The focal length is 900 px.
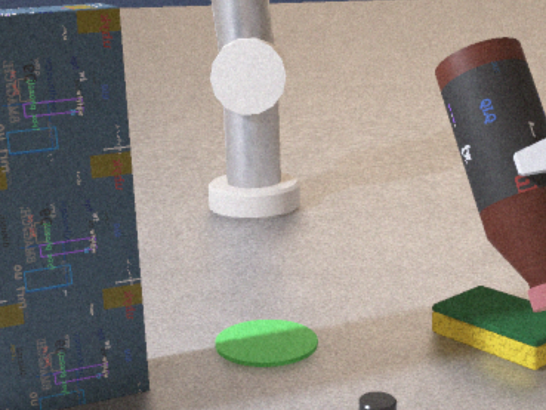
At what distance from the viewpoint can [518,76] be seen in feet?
1.856

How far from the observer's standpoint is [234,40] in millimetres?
1100

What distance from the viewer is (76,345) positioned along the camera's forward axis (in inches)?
26.31

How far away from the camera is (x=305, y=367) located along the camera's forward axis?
2.414 ft

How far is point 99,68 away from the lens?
0.625 m

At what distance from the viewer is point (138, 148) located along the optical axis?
5.129 ft

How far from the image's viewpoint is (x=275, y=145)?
1.151 m

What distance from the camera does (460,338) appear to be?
77.1cm

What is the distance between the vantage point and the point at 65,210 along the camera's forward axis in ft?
2.100
